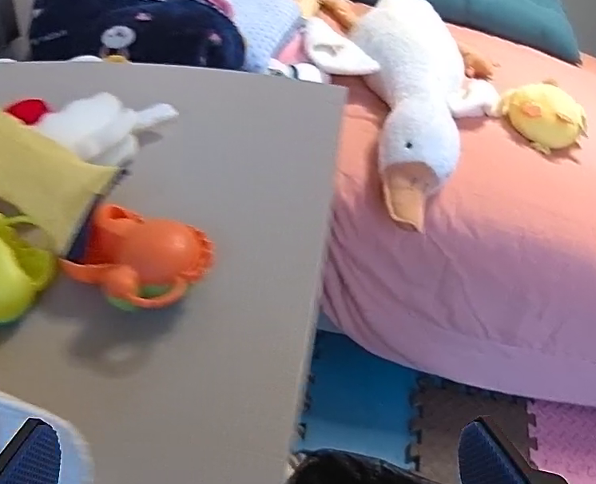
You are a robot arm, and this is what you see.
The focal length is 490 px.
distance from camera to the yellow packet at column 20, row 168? 21.1 centimeters
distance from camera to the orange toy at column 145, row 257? 19.4 centimeters
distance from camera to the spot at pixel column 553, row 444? 97.5 centimeters
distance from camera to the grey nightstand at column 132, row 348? 19.2 centimeters
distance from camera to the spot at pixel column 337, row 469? 70.7 centimeters
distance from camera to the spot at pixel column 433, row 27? 108.6 centimeters
